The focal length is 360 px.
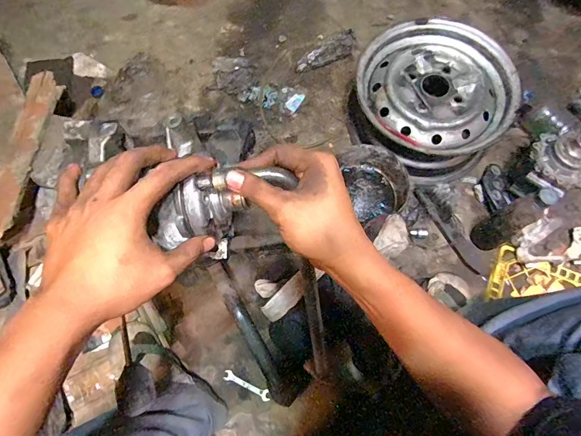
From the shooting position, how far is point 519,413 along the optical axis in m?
0.318

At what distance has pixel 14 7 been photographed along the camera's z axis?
112.6 centimetres

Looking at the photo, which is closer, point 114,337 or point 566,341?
point 566,341

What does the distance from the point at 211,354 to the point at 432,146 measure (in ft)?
2.110

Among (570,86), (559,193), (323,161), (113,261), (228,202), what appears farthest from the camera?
(570,86)

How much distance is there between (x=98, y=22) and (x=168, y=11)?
225mm

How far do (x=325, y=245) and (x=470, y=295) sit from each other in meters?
0.609

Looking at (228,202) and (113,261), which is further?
(228,202)

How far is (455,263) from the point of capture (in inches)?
31.06

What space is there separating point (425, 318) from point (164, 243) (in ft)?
0.792

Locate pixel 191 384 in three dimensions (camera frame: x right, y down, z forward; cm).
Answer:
(-18.2, 30.9, 66.1)

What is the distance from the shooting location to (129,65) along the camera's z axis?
40.12 inches

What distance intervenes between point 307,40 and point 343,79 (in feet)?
0.513

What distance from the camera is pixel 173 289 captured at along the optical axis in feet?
2.673

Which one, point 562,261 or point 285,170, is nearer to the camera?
point 285,170

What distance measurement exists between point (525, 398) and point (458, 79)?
69.4 cm

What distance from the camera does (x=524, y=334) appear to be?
44.5 centimetres

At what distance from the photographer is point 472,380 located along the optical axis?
318mm

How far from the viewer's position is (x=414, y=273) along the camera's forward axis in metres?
0.792

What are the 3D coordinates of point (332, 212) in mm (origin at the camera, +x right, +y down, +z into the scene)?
(34, -4, 290)

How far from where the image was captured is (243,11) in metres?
1.074

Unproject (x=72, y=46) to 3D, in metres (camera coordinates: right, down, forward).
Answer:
(-0.642, -0.504, 1.094)

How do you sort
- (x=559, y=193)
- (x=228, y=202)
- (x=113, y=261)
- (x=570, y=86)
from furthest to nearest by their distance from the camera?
(x=570, y=86) → (x=559, y=193) → (x=228, y=202) → (x=113, y=261)
